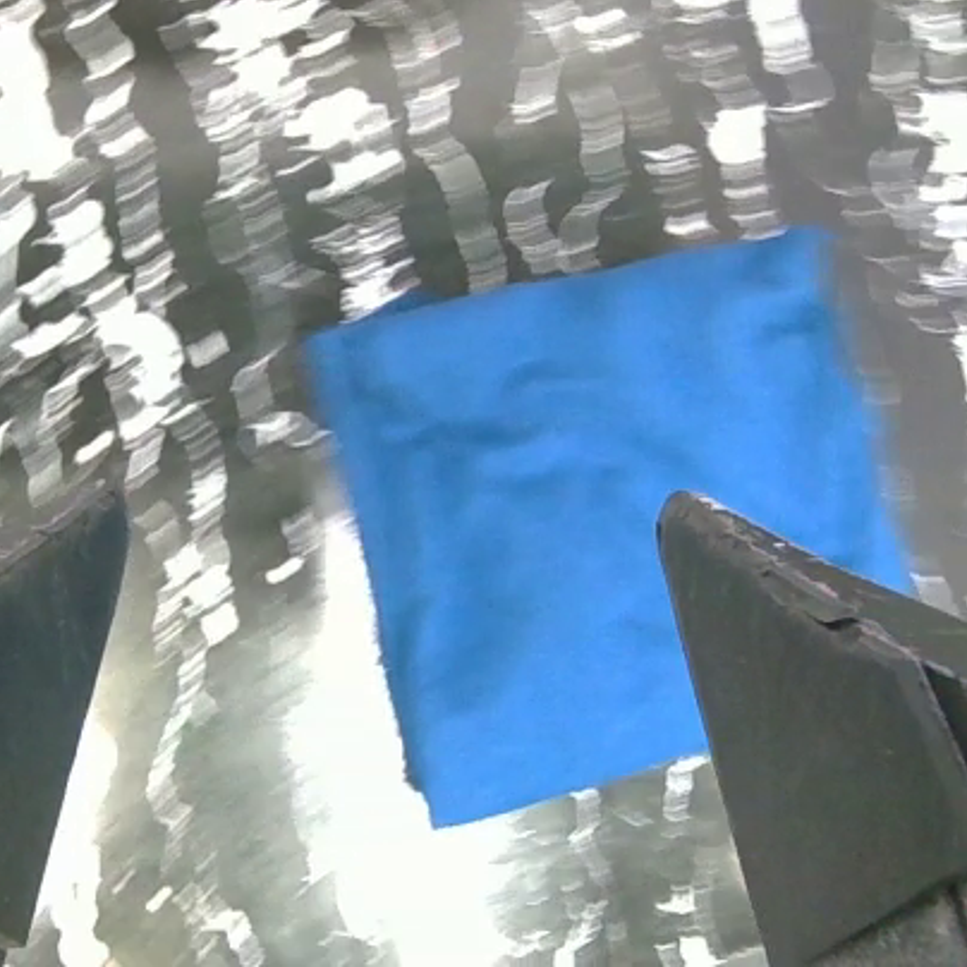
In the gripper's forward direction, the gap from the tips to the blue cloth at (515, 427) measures 152mm.
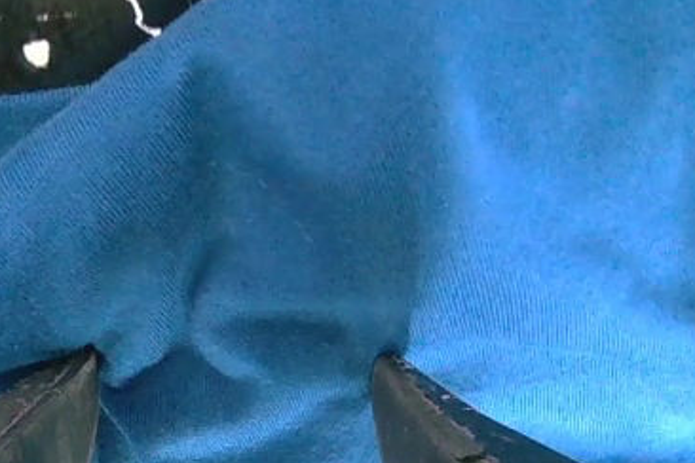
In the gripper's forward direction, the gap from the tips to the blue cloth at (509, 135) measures 18mm.
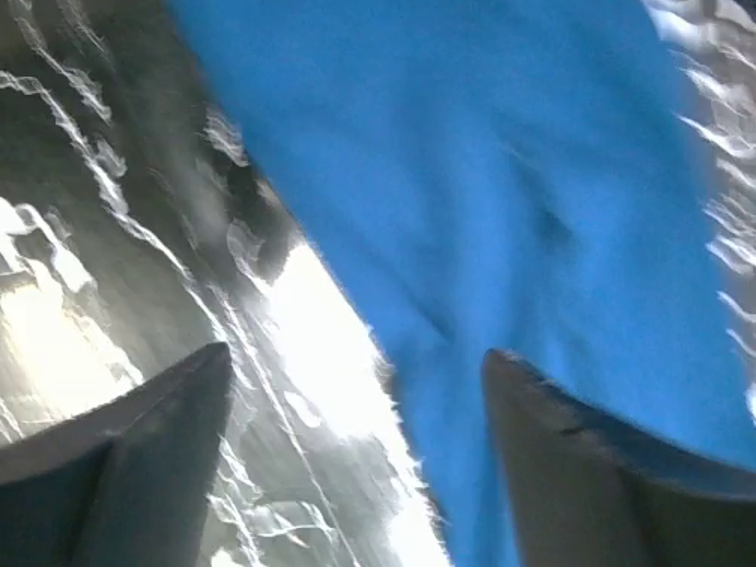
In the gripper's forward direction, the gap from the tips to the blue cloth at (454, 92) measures 135mm.
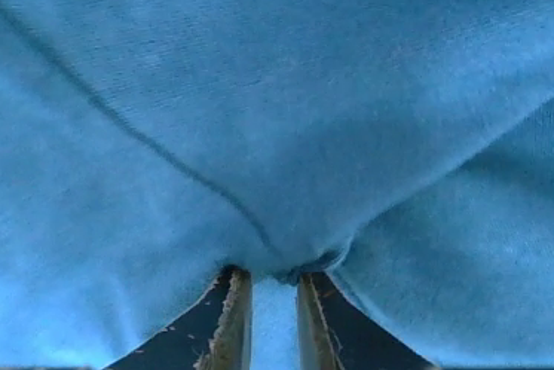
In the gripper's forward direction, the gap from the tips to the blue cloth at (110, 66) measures 15mm.
